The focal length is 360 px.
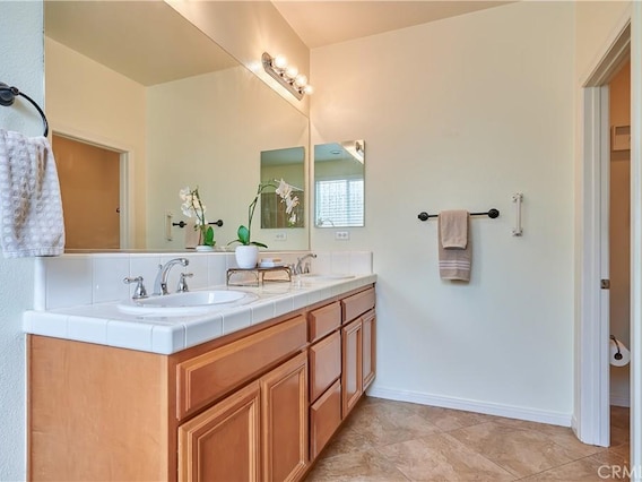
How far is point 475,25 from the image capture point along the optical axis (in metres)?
2.33

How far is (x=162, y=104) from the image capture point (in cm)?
149

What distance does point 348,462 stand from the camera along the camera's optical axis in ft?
5.75

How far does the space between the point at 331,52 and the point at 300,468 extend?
2.60 m

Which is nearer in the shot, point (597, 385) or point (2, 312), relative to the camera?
point (2, 312)

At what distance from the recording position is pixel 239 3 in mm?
1949

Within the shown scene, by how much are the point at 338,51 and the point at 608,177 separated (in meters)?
1.85

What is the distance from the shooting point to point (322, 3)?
2233mm

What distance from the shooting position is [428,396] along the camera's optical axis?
240 cm

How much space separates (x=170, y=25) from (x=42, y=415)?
59.4 inches

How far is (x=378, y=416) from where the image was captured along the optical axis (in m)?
2.23

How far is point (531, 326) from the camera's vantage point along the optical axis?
2208mm

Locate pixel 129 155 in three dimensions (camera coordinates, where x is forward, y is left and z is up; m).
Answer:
(1.37, 0.74, 0.33)

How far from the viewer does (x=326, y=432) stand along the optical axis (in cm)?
163

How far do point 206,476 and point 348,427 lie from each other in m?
1.34

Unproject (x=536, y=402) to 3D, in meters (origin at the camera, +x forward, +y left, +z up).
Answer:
(2.20, -1.26, -0.95)

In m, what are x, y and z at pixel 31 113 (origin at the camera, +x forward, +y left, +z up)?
(1.02, 0.84, 0.37)

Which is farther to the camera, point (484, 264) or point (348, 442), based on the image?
point (484, 264)

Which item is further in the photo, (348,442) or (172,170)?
(348,442)

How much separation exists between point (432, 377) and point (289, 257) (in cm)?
121

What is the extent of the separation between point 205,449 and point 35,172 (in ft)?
2.74

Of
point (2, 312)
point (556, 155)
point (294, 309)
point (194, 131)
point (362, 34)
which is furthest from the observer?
point (362, 34)

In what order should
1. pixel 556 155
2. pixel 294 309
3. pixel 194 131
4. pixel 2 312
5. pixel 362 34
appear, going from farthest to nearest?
pixel 362 34
pixel 556 155
pixel 194 131
pixel 294 309
pixel 2 312
